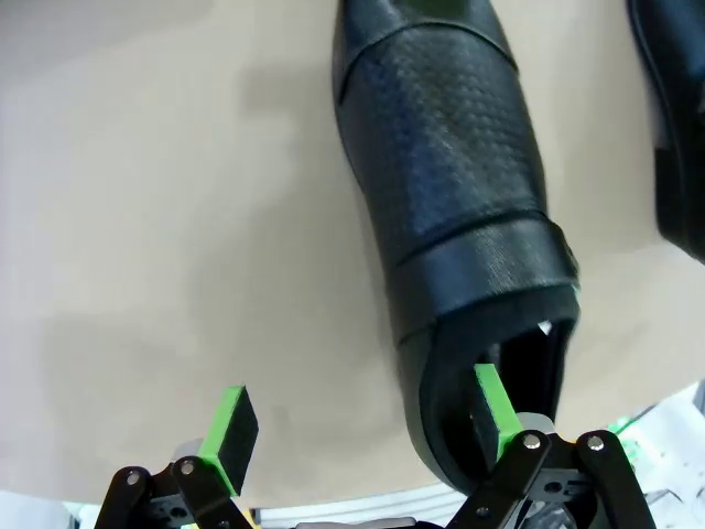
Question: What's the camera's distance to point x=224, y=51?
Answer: 16.0 centimeters

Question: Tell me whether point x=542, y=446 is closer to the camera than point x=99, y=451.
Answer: yes

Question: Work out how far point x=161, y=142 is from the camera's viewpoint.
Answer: 17.0 centimeters

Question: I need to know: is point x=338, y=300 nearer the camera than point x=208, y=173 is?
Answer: no

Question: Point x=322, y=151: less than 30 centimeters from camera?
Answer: yes

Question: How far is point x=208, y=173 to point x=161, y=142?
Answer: 2.9 centimeters

